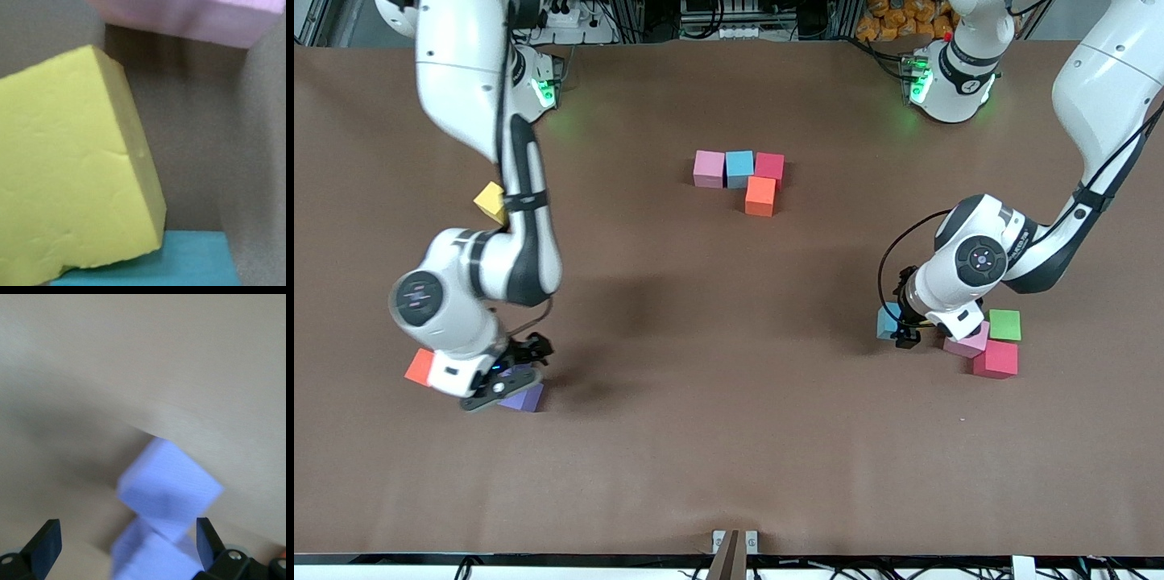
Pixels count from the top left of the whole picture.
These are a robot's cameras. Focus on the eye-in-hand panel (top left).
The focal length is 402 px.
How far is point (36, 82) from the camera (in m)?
0.112
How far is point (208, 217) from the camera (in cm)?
17.7
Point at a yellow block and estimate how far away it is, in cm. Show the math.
Pixel: (42, 169)
Opposite edges: (9, 76), (84, 267)
Span in the image = √((84 - 9)² + (267 - 76)²) = 205 px
True span ≈ 6.0 cm
Depth = focal length × true span / span in the image = 402 × 6.0 / 205 = 11.8 cm
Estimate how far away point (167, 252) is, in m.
0.149
